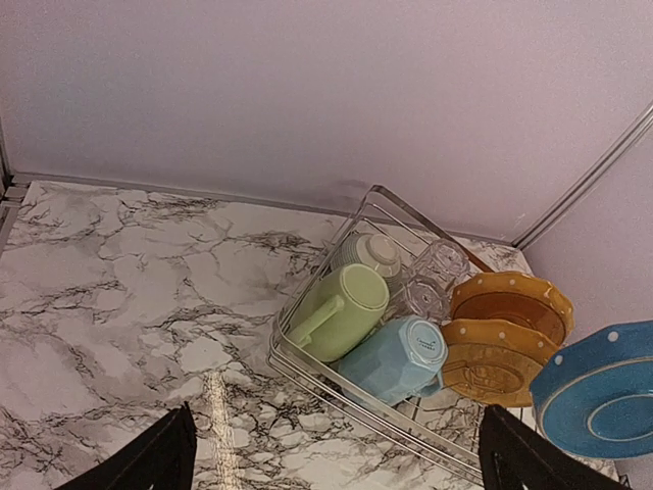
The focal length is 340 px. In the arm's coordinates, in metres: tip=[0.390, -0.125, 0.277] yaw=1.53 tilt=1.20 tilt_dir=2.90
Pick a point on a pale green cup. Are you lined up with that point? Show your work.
Pale green cup: at (347, 309)
Going straight down, the gripper lands at: (211, 473)
Error right in the image ≈ 0.089 m
Error up in the image ≈ 0.151 m
Image right, in the arm's axes = (cos(yaw), sin(yaw)) = (cos(1.53), sin(1.53)) = (0.041, 0.999)
Image up, in the arm's axes = (-sin(yaw), cos(yaw)) = (-0.999, 0.041)
Move = error right * image right + error up * image up = 0.089 * (0.041, 0.999) + 0.151 * (-0.999, 0.041) = (-0.147, 0.095) m
Goal = tip + move = (0.390, -0.125) + (-0.147, 0.095) = (0.243, -0.030) m
Distance to move = sqrt((-0.147)^2 + 0.095^2) = 0.175 m
Lined up (within 0.02 m)? 0.175 >= 0.02, so no
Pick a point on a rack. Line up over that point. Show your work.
Rack: at (337, 393)
Going straight down, the gripper lands at: (211, 473)
Error right in the image ≈ 0.126 m
Error up in the image ≈ 0.102 m
Image right, in the arm's axes = (cos(yaw), sin(yaw)) = (cos(1.53), sin(1.53)) = (0.041, 0.999)
Image up, in the arm's axes = (-sin(yaw), cos(yaw)) = (-0.999, 0.041)
Move = error right * image right + error up * image up = 0.126 * (0.041, 0.999) + 0.102 * (-0.999, 0.041) = (-0.097, 0.130) m
Goal = tip + move = (0.390, -0.125) + (-0.097, 0.130) = (0.293, 0.005) m
Distance to move = sqrt((-0.097)^2 + 0.130^2) = 0.162 m
Lined up to begin with (within 0.02 m)? 0.162 >= 0.02, so no
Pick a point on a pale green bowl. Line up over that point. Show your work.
Pale green bowl: at (371, 250)
Going straight down, the gripper lands at: (211, 473)
Error right in the image ≈ 0.150 m
Error up in the image ≈ 0.279 m
Image right, in the arm's axes = (cos(yaw), sin(yaw)) = (cos(1.53), sin(1.53)) = (0.041, 0.999)
Image up, in the arm's axes = (-sin(yaw), cos(yaw)) = (-0.999, 0.041)
Move = error right * image right + error up * image up = 0.150 * (0.041, 0.999) + 0.279 * (-0.999, 0.041) = (-0.273, 0.161) m
Goal = tip + move = (0.390, -0.125) + (-0.273, 0.161) = (0.117, 0.036) m
Distance to move = sqrt((-0.273)^2 + 0.161^2) = 0.317 m
Lined up to begin with (within 0.02 m)? 0.317 >= 0.02, so no
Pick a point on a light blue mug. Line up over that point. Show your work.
Light blue mug: at (397, 359)
Going straight down, the gripper lands at: (211, 473)
Error right in the image ≈ 0.137 m
Error up in the image ≈ 0.105 m
Image right, in the arm's axes = (cos(yaw), sin(yaw)) = (cos(1.53), sin(1.53)) = (0.041, 0.999)
Image up, in the arm's axes = (-sin(yaw), cos(yaw)) = (-0.999, 0.041)
Move = error right * image right + error up * image up = 0.137 * (0.041, 0.999) + 0.105 * (-0.999, 0.041) = (-0.099, 0.141) m
Goal = tip + move = (0.390, -0.125) + (-0.099, 0.141) = (0.291, 0.016) m
Distance to move = sqrt((-0.099)^2 + 0.141^2) = 0.172 m
Lined up to begin with (within 0.02 m)? 0.172 >= 0.02, so no
